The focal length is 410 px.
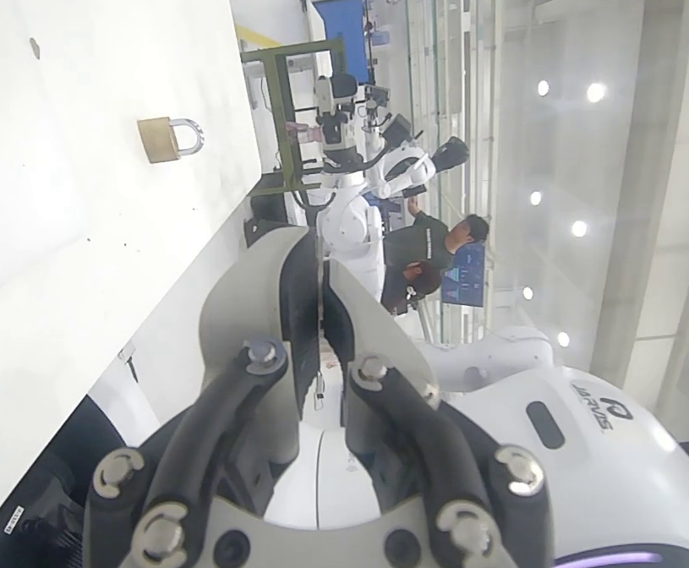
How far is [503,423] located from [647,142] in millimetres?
4356

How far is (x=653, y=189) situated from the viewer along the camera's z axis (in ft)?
12.037

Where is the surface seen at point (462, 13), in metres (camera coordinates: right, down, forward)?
(1.478, -3.378, 4.856)

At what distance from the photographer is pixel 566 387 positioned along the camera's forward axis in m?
0.483

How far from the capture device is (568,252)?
487.4 cm

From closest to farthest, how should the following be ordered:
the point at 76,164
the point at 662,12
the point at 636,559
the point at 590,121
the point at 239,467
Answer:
1. the point at 239,467
2. the point at 76,164
3. the point at 636,559
4. the point at 662,12
5. the point at 590,121

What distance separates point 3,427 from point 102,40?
1.078ft

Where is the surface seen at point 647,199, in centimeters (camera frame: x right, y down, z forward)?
(285.7, -79.7, 375.3)

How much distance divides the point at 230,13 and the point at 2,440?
744 millimetres

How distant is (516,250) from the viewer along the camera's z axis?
222.79 inches

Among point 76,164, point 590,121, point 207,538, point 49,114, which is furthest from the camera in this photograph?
point 590,121

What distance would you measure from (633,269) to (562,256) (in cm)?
99.0

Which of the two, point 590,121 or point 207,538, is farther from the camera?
point 590,121

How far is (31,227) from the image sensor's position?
0.259 meters

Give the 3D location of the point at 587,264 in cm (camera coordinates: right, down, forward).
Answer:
(279.1, -21.7, 463.8)

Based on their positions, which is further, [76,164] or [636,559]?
[636,559]

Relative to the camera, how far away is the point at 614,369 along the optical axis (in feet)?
14.797

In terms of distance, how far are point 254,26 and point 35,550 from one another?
365.6 centimetres

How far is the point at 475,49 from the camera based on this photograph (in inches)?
191.99

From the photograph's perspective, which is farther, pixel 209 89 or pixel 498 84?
pixel 498 84

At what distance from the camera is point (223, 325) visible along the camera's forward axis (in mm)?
103

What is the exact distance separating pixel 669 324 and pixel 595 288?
834mm

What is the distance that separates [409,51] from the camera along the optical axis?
17.810ft
